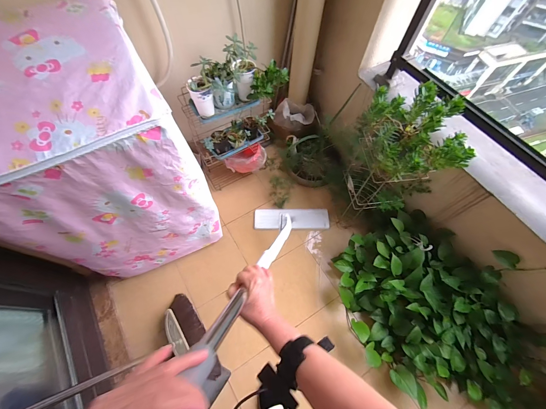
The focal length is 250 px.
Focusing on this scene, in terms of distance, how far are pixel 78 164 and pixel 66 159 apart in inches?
0.95

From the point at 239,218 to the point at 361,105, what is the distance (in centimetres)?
80.7

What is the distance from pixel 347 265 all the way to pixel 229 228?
1.972ft

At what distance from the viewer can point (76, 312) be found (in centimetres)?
91.3

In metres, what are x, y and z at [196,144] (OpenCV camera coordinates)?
(-0.348, -0.274, 1.126)

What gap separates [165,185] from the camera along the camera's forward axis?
0.732 metres

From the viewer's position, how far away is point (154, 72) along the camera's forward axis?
39.83 inches

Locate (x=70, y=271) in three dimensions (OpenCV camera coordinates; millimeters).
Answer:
(-794, 261, 963)

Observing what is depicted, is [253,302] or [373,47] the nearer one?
[253,302]

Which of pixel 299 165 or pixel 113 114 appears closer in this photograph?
pixel 113 114

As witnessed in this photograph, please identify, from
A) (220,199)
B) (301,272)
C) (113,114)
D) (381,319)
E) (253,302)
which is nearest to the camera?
(253,302)

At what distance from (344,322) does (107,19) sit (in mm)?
1329

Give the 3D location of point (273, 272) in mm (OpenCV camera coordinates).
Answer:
(1, 314, 1139)

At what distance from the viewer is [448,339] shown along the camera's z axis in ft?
3.043

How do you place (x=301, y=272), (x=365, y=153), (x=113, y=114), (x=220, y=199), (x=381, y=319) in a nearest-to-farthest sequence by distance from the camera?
(x=113, y=114) < (x=365, y=153) < (x=381, y=319) < (x=301, y=272) < (x=220, y=199)

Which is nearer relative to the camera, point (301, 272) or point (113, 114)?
point (113, 114)

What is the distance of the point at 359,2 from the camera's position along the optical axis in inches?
36.62

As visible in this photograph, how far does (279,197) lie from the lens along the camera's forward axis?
1295 mm

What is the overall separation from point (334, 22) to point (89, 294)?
157.7 centimetres

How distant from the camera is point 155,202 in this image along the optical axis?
0.772 meters

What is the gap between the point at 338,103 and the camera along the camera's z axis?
4.044ft

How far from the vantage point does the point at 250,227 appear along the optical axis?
4.164ft

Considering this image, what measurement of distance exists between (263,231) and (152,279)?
1.795 feet
